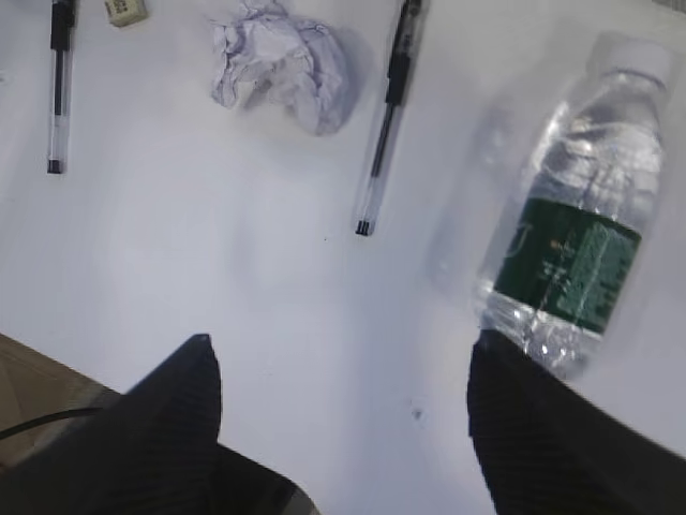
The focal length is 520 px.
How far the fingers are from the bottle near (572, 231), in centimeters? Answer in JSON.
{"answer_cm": 18.3}
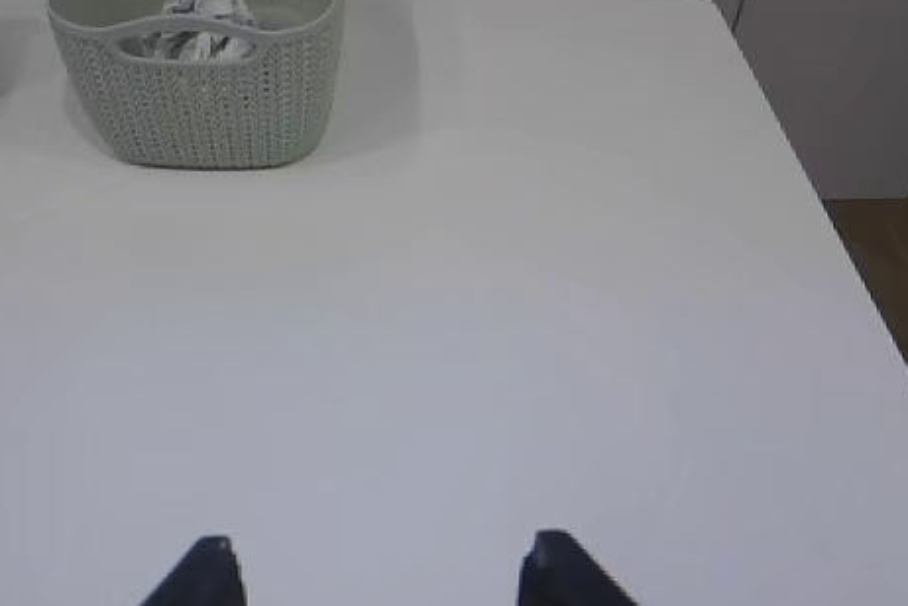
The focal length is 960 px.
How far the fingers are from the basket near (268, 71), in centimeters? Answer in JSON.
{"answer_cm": 41.0}
